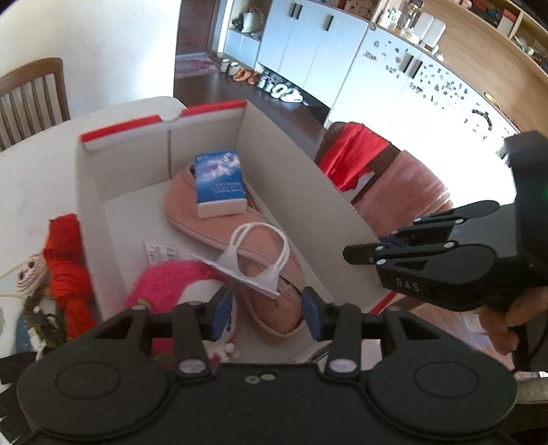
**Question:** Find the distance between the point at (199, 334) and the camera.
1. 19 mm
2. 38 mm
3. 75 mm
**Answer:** 3.

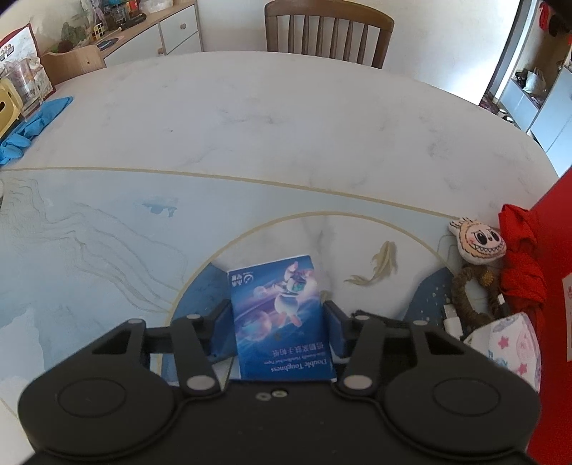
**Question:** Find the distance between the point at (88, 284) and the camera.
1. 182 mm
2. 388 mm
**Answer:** 1.

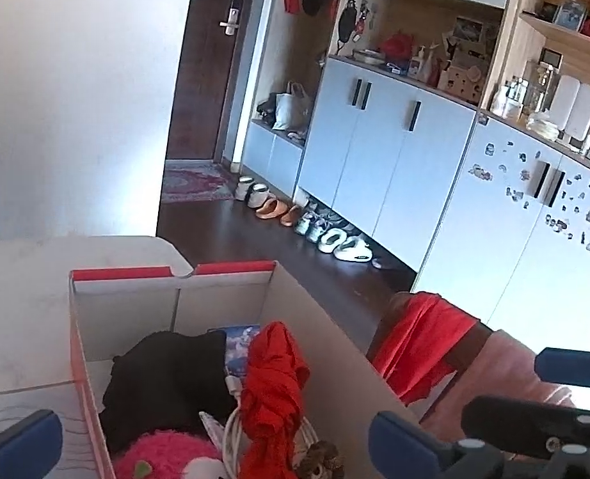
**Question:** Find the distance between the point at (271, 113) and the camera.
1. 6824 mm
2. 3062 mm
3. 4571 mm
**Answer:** 2.

